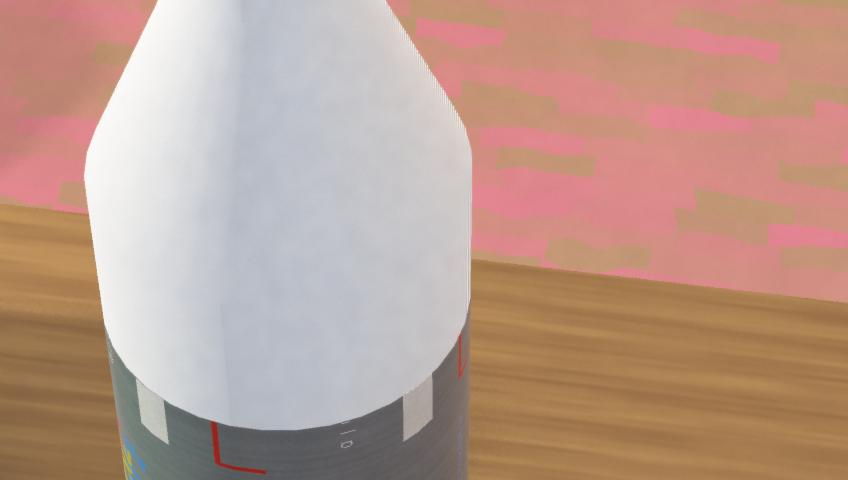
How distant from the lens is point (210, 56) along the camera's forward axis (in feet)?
1.519

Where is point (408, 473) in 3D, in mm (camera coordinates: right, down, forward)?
(-3, 48, 531)

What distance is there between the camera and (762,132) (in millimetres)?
1960

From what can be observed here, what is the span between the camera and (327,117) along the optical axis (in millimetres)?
468

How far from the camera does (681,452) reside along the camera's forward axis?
69.4 cm

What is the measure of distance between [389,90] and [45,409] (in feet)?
0.849

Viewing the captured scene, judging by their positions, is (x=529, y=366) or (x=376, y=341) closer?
(x=376, y=341)

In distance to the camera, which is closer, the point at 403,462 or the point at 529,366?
the point at 403,462

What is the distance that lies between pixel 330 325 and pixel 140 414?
0.192 ft

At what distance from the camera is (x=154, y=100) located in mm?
475

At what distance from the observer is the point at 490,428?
700mm

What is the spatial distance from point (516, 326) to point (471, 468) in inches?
2.06

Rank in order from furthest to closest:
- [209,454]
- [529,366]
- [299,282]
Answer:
1. [529,366]
2. [209,454]
3. [299,282]

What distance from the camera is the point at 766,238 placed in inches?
74.16

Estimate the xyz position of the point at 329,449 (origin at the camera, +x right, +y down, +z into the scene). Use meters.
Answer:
(-0.019, 0.042, 0.512)

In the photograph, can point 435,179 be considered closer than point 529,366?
Yes

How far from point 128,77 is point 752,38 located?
1583 mm

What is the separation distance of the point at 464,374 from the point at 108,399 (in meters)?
0.195

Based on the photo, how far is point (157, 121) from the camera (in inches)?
18.71

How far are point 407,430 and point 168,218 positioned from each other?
74 mm

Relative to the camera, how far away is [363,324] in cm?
48.9

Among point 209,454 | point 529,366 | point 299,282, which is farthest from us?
point 529,366

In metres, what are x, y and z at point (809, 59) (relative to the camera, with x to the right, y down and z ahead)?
(0.301, -0.141, 2.016)
